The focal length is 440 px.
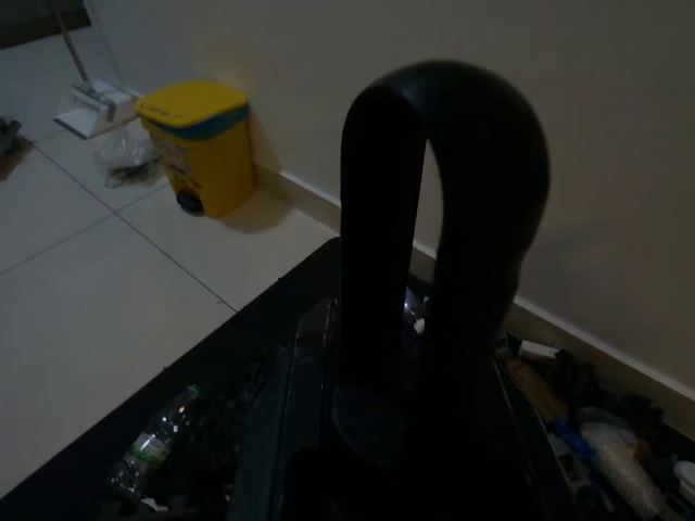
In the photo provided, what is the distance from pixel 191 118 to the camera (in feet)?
2.802

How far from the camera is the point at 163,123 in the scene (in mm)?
849

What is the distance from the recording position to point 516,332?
78.0 centimetres

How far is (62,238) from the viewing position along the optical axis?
0.961 m

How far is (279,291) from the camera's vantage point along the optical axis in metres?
0.854

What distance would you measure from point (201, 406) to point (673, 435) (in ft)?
2.384

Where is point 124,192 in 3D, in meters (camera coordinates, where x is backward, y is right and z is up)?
(-1.072, -0.567, 0.173)

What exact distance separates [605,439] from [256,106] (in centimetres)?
87.7

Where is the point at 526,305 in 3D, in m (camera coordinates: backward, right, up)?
(-0.751, 0.308, -0.077)

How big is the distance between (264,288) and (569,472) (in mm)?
602

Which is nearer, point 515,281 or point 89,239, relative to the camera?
point 515,281

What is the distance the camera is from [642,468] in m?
0.578

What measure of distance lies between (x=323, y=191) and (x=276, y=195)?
15.9 centimetres

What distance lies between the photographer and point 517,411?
7.2 centimetres

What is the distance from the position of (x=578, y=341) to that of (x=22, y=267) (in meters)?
1.100

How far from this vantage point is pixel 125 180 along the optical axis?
1.100 metres

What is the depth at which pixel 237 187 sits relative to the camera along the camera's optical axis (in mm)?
1016

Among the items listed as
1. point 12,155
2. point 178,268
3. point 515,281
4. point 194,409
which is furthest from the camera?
point 12,155

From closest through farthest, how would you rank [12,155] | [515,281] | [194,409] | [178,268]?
[515,281]
[194,409]
[178,268]
[12,155]

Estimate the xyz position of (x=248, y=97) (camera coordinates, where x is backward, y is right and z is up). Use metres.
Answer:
(-0.935, -0.222, 0.359)
